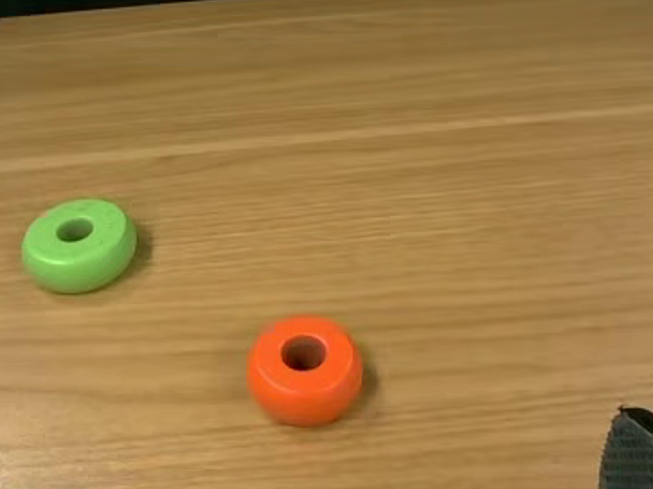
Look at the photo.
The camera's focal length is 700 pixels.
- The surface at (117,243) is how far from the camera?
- about 31.5 cm
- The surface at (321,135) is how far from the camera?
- about 41.7 cm
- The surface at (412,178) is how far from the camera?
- about 38.4 cm
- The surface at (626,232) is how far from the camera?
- about 34.9 cm
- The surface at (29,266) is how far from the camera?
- about 31.1 cm
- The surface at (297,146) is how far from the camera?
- about 40.9 cm
